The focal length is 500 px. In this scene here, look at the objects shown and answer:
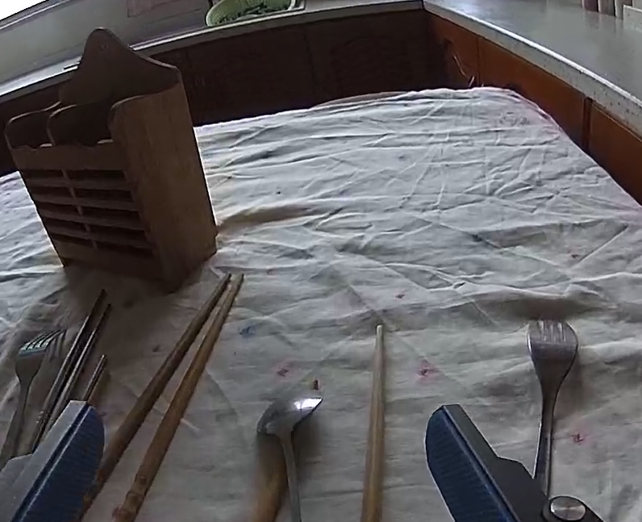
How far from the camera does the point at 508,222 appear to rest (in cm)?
35.0

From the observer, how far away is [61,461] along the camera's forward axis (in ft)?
0.267

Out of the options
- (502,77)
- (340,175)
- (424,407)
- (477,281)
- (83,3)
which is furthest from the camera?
(83,3)

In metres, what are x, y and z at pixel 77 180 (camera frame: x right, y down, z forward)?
(-0.171, -0.059, 0.319)

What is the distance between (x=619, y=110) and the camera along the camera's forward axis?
43.6 centimetres

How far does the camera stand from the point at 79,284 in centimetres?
36.6

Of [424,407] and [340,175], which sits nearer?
[424,407]

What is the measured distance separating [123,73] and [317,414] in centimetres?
27.4

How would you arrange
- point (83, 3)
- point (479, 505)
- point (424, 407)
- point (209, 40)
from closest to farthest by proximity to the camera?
point (479, 505)
point (424, 407)
point (209, 40)
point (83, 3)

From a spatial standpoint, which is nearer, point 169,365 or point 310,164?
point 169,365

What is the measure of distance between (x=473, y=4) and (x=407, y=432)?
1.154 meters

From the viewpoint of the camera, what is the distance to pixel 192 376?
262 mm

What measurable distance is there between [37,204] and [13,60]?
2047 millimetres

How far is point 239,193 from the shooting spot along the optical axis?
0.454m

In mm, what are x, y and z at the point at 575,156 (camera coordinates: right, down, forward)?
(247, -100, 427)

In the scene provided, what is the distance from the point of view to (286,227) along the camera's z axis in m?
0.391

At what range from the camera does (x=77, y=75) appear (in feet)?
1.146

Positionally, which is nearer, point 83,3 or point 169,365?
point 169,365

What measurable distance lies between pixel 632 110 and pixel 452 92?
249 millimetres

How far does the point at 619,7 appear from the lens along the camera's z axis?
83.0cm

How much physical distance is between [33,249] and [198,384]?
283 millimetres

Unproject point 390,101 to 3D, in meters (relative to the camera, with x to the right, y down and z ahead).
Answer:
(0.091, -0.201, 0.603)

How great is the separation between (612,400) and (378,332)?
5.32 inches
